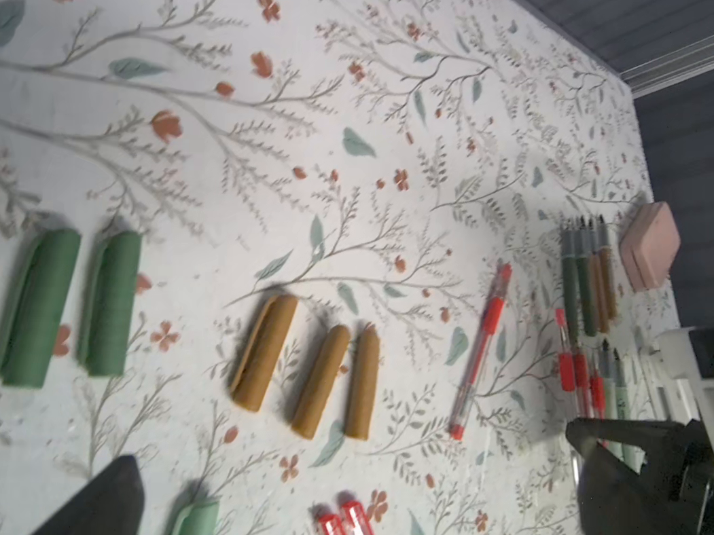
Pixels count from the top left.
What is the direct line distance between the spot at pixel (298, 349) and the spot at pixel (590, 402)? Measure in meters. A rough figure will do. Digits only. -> 0.35
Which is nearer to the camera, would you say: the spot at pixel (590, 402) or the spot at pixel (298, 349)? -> spot at pixel (298, 349)
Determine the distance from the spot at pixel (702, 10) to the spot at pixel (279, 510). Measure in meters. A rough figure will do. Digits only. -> 0.80
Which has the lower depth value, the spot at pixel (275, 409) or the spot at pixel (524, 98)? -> spot at pixel (275, 409)
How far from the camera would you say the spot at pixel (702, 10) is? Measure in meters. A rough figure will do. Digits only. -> 0.63
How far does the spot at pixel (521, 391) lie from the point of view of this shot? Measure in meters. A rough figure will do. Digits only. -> 0.40
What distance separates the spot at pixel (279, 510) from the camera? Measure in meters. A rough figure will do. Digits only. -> 0.24
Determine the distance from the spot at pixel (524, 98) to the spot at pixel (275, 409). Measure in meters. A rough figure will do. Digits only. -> 0.41
